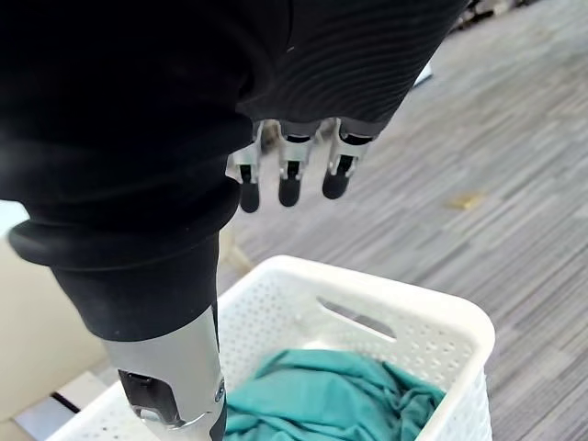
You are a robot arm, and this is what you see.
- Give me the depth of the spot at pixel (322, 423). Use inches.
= 11.6
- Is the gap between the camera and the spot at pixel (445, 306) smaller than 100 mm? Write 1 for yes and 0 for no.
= 0
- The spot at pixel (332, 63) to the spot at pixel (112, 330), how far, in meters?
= 0.094
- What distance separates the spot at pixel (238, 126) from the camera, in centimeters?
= 6.3
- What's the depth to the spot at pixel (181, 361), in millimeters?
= 89
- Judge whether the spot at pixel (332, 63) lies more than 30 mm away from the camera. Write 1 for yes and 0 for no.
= 1
